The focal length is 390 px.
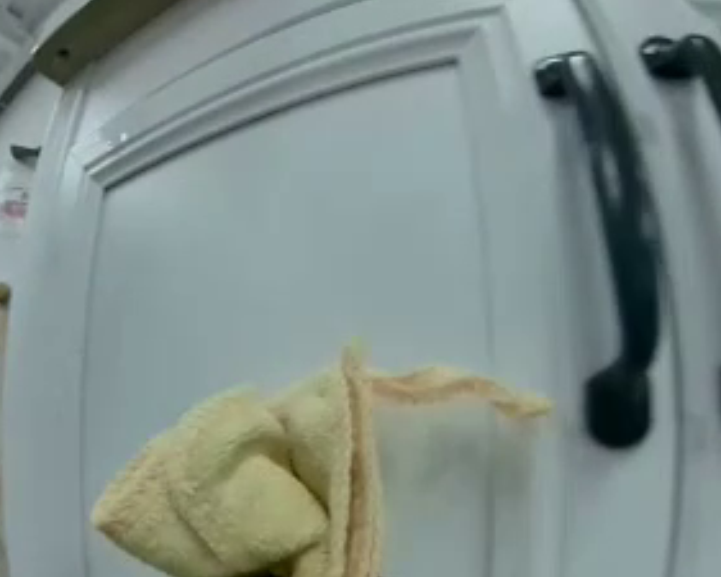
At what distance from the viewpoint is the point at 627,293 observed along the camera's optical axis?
0.077m

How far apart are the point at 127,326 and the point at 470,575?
17.3 cm

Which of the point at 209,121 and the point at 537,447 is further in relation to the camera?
the point at 209,121

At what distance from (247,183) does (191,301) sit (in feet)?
0.177

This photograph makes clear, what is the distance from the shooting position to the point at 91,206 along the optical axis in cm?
20.0

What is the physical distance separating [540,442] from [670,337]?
0.150ft

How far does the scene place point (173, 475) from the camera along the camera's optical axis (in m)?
0.086

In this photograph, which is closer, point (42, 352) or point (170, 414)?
point (170, 414)

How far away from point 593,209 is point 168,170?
18.2cm

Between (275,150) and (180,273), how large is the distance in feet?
0.214

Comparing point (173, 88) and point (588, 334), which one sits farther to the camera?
point (173, 88)

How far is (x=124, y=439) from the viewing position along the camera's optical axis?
0.479 feet

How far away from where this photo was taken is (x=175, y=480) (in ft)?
0.280

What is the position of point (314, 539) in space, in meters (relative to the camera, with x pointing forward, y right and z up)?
(0.080, -0.011, -0.060)

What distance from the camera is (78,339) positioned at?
0.174 metres

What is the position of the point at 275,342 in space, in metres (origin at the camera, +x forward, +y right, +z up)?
(0.133, -0.030, -0.018)

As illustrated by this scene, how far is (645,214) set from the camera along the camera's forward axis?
8.4 centimetres

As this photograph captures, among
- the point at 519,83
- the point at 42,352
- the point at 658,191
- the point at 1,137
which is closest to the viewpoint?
the point at 658,191

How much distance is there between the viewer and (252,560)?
0.079 meters

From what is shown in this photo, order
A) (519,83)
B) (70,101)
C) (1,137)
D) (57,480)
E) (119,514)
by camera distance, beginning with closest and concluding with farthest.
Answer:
(119,514)
(519,83)
(57,480)
(70,101)
(1,137)

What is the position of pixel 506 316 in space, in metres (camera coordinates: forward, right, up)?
(0.108, 0.042, -0.007)

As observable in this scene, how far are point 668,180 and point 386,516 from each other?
5.14 inches

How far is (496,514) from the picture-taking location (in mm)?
91
